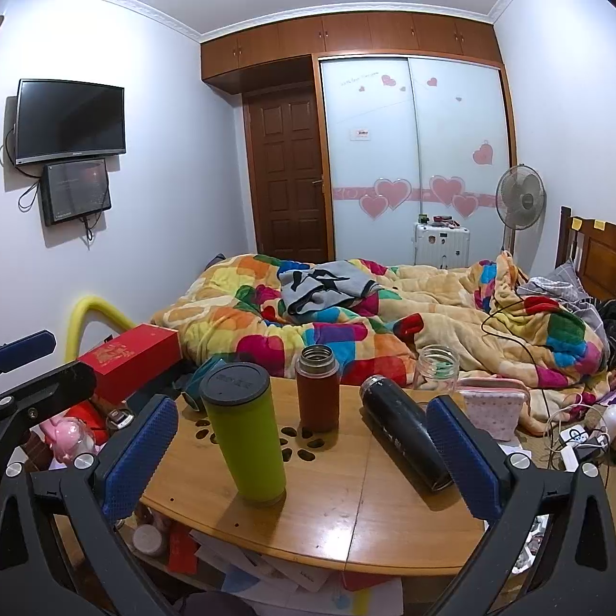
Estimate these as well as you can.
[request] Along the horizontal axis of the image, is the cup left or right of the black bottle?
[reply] left
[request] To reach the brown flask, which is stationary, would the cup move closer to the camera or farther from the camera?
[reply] farther
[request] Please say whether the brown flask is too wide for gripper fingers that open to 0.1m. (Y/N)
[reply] N
